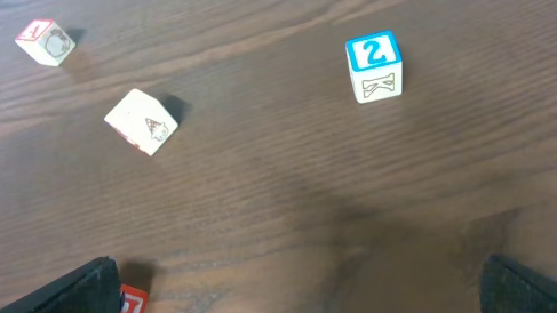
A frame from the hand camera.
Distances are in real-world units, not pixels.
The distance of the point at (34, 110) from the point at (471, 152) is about 348 mm.
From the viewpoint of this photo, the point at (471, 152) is 203 mm away.
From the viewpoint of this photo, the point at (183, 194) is 241 mm away.
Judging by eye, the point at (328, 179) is 218 mm from the camera.
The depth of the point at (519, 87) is 215 mm.
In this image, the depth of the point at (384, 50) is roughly 219 mm.
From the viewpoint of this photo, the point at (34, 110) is 331 mm away.
